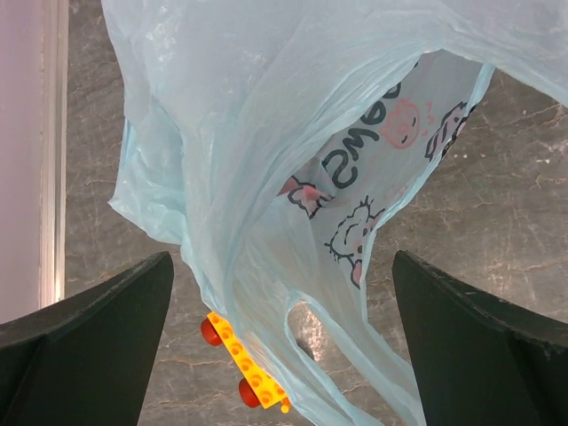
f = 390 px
Need depth of the spot at pixel (469, 322) from the camera.
0.087 m
Is the spot at pixel (155, 265) in front of the spot at pixel (161, 189), as seen from the camera? Reply YES or NO.
YES
Distance, the spot at pixel (161, 189) to the spot at pixel (35, 343)?
0.162 m
Nearer to camera: the spot at pixel (115, 260), or the spot at pixel (142, 194)?
the spot at pixel (142, 194)
How much distance lies between the spot at pixel (142, 194) and the spot at pixel (115, 260), point to point?
0.205 m
What distance separates the spot at pixel (414, 267) from the camera?
0.125 m
Using depth, how far is the spot at pixel (414, 267) from the spot at pixel (155, 265)?
0.086 m
distance camera the spot at pixel (35, 343)
0.069 m
